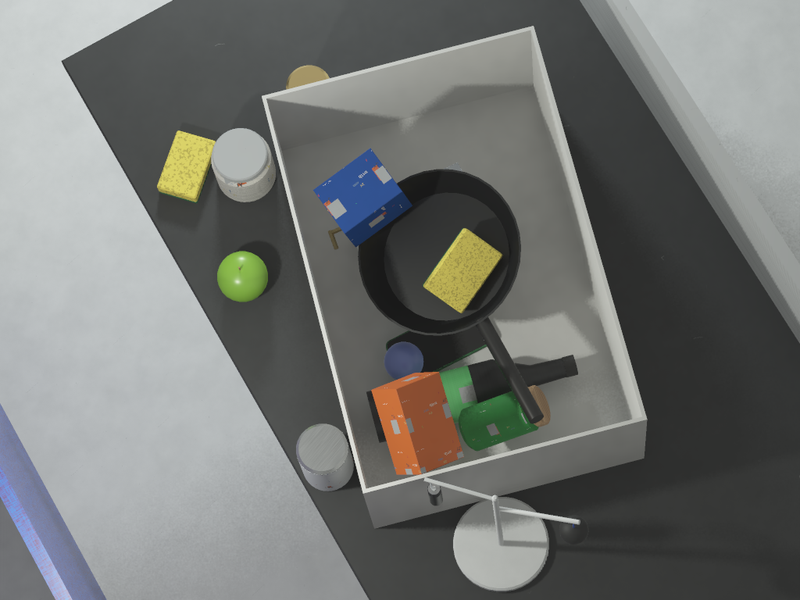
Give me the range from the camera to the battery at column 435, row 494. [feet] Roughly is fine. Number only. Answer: 13
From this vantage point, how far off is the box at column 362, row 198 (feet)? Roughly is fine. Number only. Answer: 13
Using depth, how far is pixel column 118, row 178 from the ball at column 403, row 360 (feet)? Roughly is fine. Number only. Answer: 4
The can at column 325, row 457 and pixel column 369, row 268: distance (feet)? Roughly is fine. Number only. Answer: 1
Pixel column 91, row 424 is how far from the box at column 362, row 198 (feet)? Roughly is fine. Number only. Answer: 3
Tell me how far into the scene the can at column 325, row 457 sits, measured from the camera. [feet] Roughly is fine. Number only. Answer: 13
